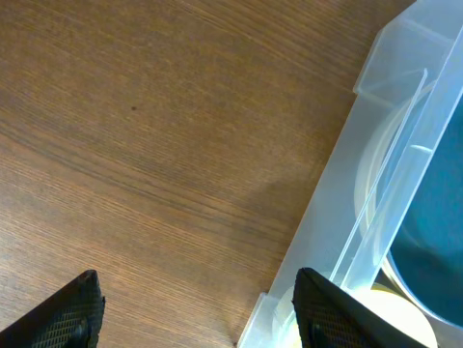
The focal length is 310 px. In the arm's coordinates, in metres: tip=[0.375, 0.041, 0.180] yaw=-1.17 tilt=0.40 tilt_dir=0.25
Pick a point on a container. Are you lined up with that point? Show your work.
Container: pixel (368, 221)
Where the gripper would land: (187, 198)
Error right in the image ≈ 0.099 m
Error up in the image ≈ 0.004 m
Image right, in the arm's axes = (cos(yaw), sin(yaw)) = (cos(-1.17), sin(-1.17)) = (0.390, -0.921)
Image up, in the arm's axes = (-sin(yaw), cos(yaw)) = (0.921, 0.390)
Move = error right * image right + error up * image up = 0.099 * (0.390, -0.921) + 0.004 * (0.921, 0.390) = (0.042, -0.090) m
New position = tip + move = (0.375, 0.041) + (0.042, -0.090) = (0.417, -0.049) m
Length of the move = sqrt(0.042^2 + (-0.090)^2) = 0.099 m
Lined up (within 0.02 m)? 0.099 >= 0.02, so no
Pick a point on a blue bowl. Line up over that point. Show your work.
Blue bowl: pixel (449, 246)
Where the gripper would land: (187, 198)
Error right in the image ≈ 0.235 m
Error up in the image ≈ -0.039 m
Image right, in the arm's axes = (cos(yaw), sin(yaw)) = (cos(-1.17), sin(-1.17)) = (0.390, -0.921)
Image up, in the arm's axes = (-sin(yaw), cos(yaw)) = (0.921, 0.390)
Move = error right * image right + error up * image up = 0.235 * (0.390, -0.921) + (-0.039) * (0.921, 0.390) = (0.056, -0.232) m
New position = tip + move = (0.375, 0.041) + (0.056, -0.232) = (0.431, -0.191) m
Length of the move = sqrt(0.056^2 + (-0.232)^2) = 0.239 m
Lined up before moving (within 0.02 m)? 0.239 >= 0.02, so no
